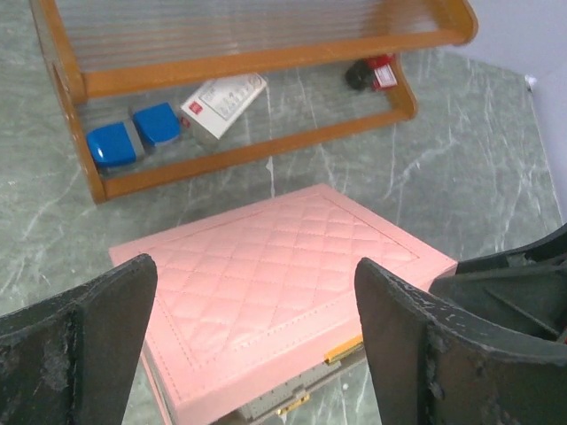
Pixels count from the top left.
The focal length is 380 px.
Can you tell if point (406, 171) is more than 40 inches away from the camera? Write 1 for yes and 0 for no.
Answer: 0
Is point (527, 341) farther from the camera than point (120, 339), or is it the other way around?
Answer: point (120, 339)
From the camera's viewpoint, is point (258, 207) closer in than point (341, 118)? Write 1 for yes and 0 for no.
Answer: 1
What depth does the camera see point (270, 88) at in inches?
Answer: 21.7 inches
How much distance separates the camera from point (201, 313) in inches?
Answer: 9.9 inches
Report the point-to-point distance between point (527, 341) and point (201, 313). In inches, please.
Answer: 8.3 inches
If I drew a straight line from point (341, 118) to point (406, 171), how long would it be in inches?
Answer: 5.3 inches
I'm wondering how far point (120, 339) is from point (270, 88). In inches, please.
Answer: 19.4 inches
